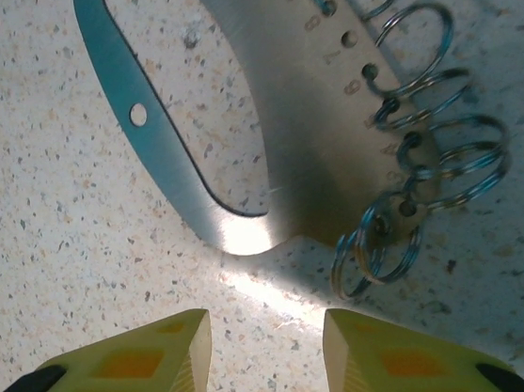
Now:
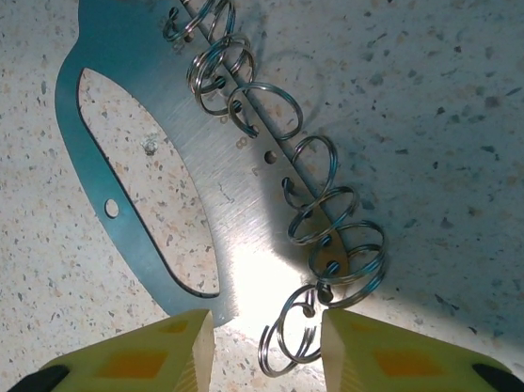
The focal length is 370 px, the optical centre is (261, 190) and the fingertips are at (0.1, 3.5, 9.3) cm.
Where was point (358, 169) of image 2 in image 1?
[463, 51]
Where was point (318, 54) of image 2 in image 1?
out of view
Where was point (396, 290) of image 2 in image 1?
[496, 201]
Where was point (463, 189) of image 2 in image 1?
out of view
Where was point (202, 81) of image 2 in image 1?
out of view
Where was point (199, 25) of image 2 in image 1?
out of view
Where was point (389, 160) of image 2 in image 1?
[505, 38]
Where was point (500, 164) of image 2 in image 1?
out of view
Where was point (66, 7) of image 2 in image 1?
out of view
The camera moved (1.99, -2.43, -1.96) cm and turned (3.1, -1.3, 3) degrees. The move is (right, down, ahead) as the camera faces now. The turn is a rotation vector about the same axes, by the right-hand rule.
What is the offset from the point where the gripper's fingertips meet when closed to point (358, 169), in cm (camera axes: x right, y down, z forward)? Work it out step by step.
Same point in image 1: (463, 51)
Lens distortion: small
With the camera's turn undone = (463, 51) rotated by (-3.1, 1.3, -3) degrees = (463, 61)
Shift in y = 61 − 169 = -108 px
Pixels from centre = 61 − 190 = -129 px
Depth = (focal length × move down − pixels from centre × move ahead) ÷ shift = (370 × (-2.43) − (-129) × (-1.96)) ÷ (-108) = (-899.1 − 252.84) ÷ (-108) = -1151.94 ÷ (-108) = 10.7 cm
Right of the camera = (x − centre x) × depth ÷ focal length = (358 − 261) × 10.7 ÷ 370 = 2.8 cm
Down from the camera = (y − centre y) × depth ÷ focal length = (169 − 190) × 10.7 ÷ 370 = -0.6 cm
Offset = (right, down, depth) − fingertips = (2.8, -0.6, 10.7) − (0.1, 3.5, 9.3) = (2.7, -4.1, 1.4) cm
Would closing now pinch that exact spot? no
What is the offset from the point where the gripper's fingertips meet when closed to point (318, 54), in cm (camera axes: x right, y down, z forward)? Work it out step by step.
Same point in image 1: out of view, so can't triangulate
Estimated depth ≈ 10.8 cm
Right of the camera = (x − centre x) × depth ÷ focal length = (318 − 261) × 10.8 ÷ 370 = 1.7 cm
Down from the camera = (y − centre y) × depth ÷ focal length = (54 − 190) × 10.8 ÷ 370 = -4.0 cm
Offset = (right, down, depth) − fingertips = (1.7, -4.0, 10.8) − (0.1, 3.5, 9.3) = (1.6, -7.5, 1.5) cm
Would closing now pinch that exact spot? no
